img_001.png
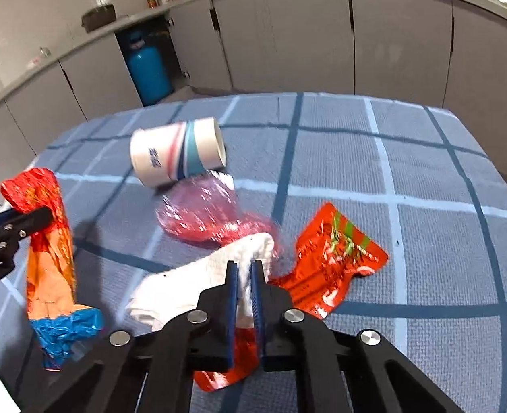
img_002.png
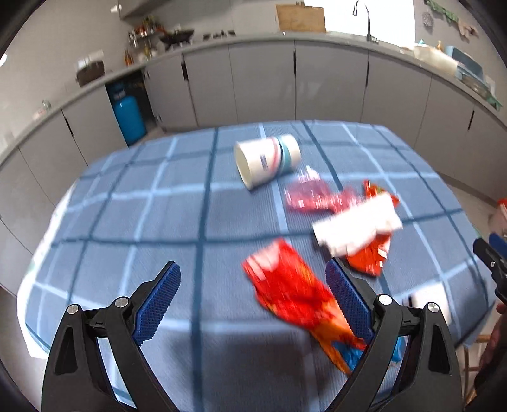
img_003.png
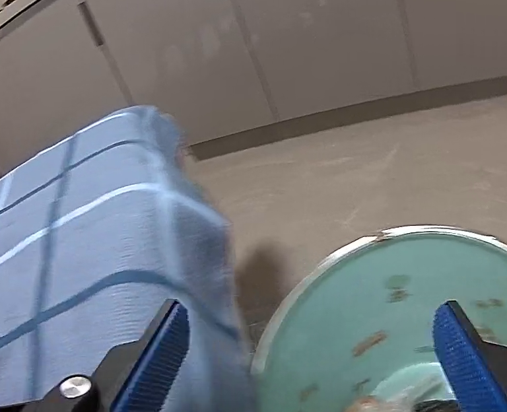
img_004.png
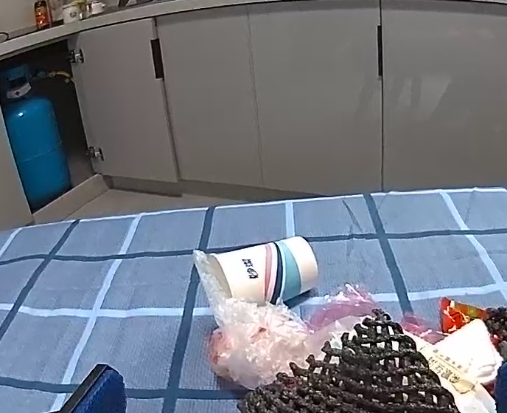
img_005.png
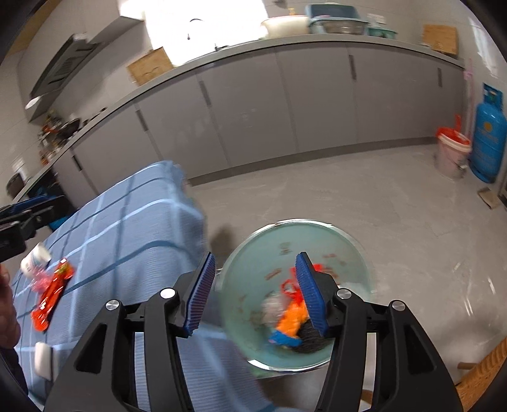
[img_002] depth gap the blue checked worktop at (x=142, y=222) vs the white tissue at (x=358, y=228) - 8.2 centimetres
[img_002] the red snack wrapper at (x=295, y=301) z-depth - 15.2 centimetres
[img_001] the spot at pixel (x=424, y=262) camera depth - 15.9 centimetres
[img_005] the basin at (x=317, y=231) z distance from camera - 29.3 centimetres
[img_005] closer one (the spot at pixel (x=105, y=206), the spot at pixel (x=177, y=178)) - The spot at pixel (x=105, y=206)
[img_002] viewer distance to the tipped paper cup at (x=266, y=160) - 26.3 centimetres
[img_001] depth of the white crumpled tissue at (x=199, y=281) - 14.6 centimetres
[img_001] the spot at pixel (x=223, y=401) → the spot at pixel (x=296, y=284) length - 9.1 centimetres
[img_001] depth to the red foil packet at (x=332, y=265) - 15.7 centimetres
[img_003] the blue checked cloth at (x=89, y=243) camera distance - 26.7 centimetres
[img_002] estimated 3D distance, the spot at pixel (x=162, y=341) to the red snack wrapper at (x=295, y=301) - 14.2 centimetres
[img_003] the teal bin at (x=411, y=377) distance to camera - 36.3 centimetres
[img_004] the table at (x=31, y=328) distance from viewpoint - 43.5 centimetres
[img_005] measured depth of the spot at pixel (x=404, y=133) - 99.7 centimetres
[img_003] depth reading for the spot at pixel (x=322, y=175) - 107.9 centimetres
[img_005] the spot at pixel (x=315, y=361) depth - 18.0 centimetres
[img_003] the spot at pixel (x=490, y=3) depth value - 86.5 centimetres
